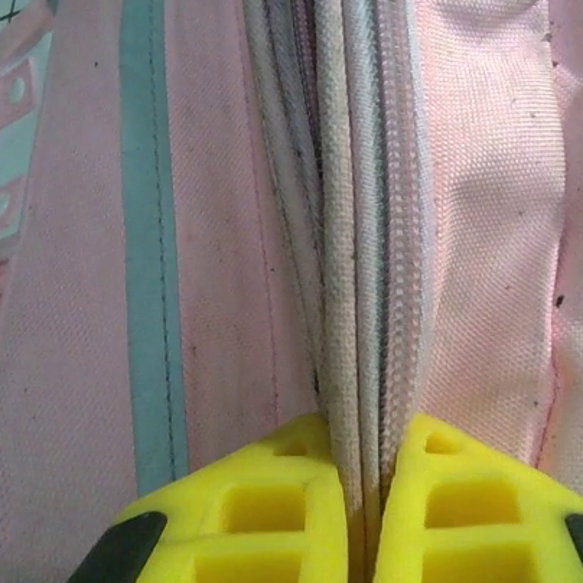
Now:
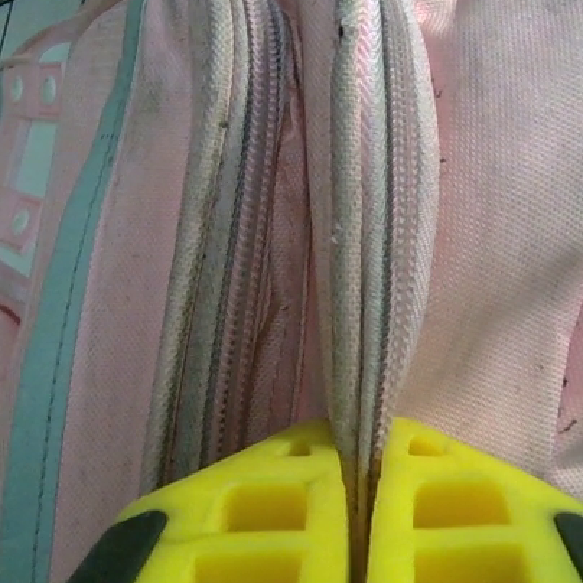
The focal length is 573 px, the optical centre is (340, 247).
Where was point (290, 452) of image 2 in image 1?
moved
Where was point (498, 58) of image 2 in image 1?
out of view
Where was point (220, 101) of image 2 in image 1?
out of view
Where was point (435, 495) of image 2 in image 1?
on the gripper
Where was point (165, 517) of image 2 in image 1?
on the gripper
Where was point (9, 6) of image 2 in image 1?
out of view
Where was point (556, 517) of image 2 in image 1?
on the gripper
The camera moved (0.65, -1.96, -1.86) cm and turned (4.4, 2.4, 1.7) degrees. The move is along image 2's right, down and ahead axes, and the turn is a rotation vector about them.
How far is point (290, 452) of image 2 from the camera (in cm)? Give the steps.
Match in image 1: it moved, so can't triangulate
Depth ≈ 8.1 cm
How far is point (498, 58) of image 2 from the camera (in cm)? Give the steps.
Match in image 1: out of view, so can't triangulate
Depth ≈ 10.1 cm
